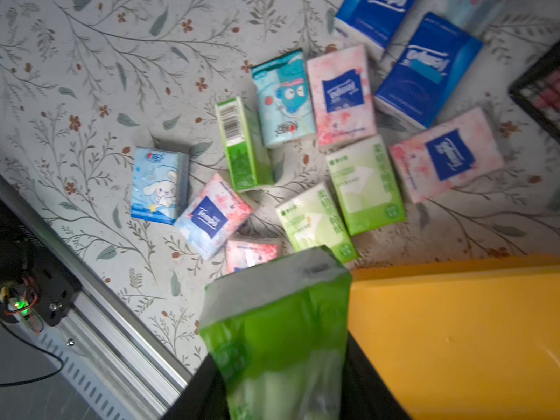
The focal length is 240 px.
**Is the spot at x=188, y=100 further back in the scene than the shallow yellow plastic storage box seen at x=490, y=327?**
Yes

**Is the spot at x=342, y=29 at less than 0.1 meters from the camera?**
No

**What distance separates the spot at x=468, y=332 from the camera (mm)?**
It's roughly 218 millimeters from the lens.

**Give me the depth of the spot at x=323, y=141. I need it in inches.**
8.5 inches or so.

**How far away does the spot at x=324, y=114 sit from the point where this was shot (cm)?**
The spot at x=324, y=114 sits about 21.2 centimeters away.

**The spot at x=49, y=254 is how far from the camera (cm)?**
About 33.2 centimeters from the camera.

